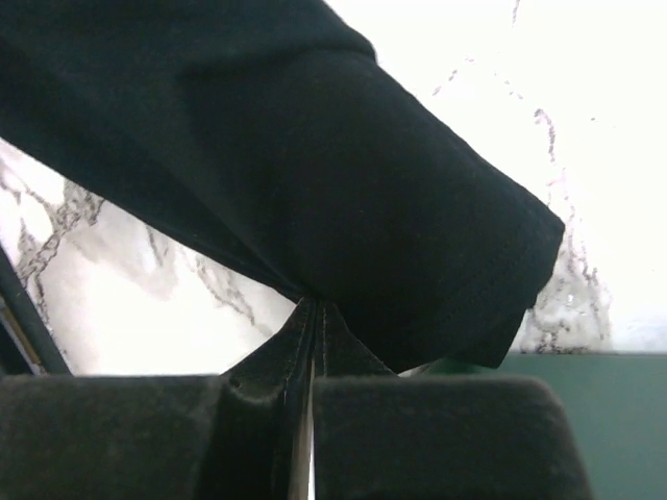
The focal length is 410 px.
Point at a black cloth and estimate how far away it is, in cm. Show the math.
Location: (246, 125)
Edges: (207, 255), (344, 23)
Apparent size = √((344 − 207)² + (255 − 23)²) = 269 px
Real size ≈ 9.0 cm
Depth = focal length × real size / apparent size = 410 × 9.0 / 269 = 13.7 cm
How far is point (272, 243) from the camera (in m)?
0.15
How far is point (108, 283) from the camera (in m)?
0.15
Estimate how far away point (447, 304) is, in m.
0.15
